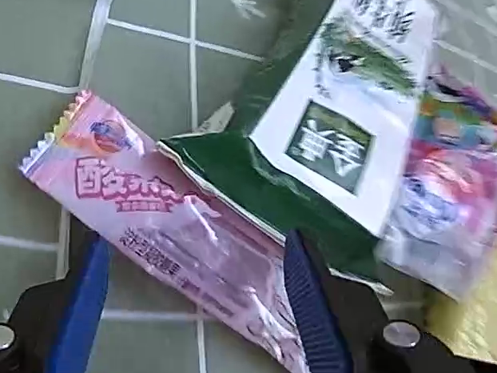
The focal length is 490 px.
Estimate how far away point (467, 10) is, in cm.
30.9
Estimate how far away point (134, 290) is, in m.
0.131
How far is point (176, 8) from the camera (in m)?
0.182
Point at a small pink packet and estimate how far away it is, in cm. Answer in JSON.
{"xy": [98, 166], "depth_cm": 12.7}
